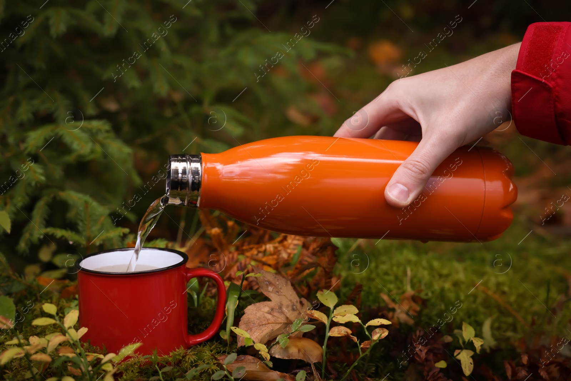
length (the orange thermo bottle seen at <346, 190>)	26.6 centimetres
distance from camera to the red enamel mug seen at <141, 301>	49.3 centimetres
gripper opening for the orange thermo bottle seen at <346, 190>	7.5 centimetres
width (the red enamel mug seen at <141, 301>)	7.7 centimetres
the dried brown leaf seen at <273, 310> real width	5.5 centimetres
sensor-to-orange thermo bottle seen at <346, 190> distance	51.8 centimetres
